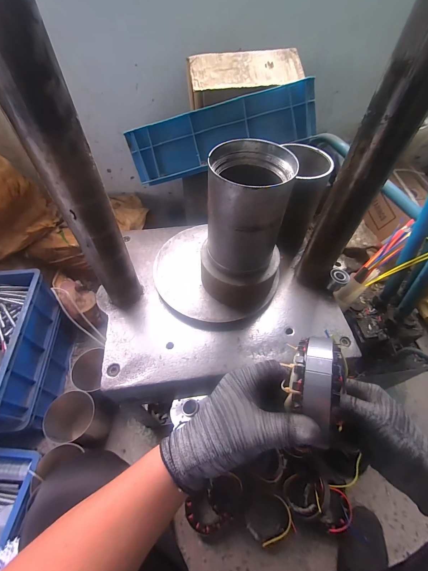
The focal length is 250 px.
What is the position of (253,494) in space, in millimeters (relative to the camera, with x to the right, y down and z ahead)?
(99, 524, 637)

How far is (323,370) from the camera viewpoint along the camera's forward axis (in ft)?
0.833

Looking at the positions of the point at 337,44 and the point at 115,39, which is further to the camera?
the point at 337,44

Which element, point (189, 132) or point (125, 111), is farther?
point (125, 111)

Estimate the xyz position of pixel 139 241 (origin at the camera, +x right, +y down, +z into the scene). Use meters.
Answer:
(-0.181, -0.107, 0.614)

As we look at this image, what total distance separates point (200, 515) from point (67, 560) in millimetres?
569

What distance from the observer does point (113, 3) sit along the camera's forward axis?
23.43 inches

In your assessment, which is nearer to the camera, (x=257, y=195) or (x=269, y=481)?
(x=257, y=195)

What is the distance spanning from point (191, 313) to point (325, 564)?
0.715 metres

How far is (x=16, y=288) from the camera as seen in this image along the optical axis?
80.7 centimetres

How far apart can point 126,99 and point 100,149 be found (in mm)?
188

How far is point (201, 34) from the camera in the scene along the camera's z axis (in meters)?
0.669

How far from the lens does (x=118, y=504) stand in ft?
0.790

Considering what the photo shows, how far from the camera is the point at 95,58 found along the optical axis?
0.666 m

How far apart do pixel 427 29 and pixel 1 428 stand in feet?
3.457

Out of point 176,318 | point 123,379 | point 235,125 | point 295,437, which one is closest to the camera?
point 295,437

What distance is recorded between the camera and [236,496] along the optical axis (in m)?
0.634

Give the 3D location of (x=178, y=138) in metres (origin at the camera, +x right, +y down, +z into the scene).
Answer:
(-0.083, -0.341, 0.586)

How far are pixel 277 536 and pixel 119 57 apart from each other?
4.222ft

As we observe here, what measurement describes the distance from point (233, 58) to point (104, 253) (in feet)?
1.737

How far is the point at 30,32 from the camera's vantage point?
0.203 meters

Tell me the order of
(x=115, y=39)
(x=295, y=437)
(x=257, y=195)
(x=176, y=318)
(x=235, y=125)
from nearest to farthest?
(x=295, y=437), (x=257, y=195), (x=176, y=318), (x=235, y=125), (x=115, y=39)

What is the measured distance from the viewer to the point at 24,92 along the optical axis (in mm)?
226
